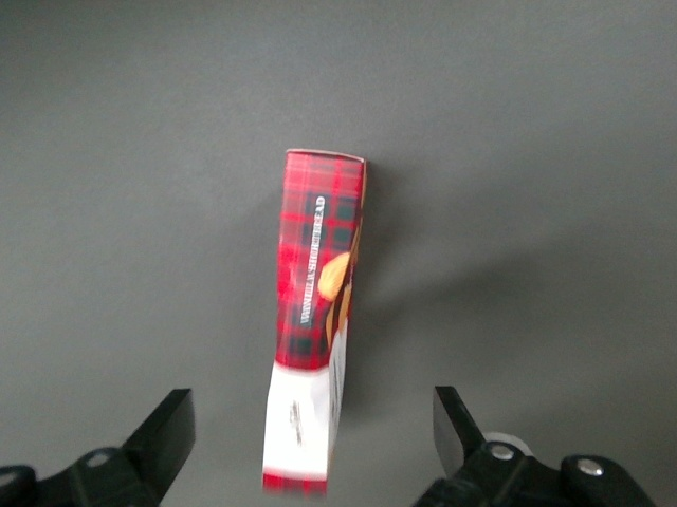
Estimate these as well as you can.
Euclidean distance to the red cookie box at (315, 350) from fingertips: 0.066 m.
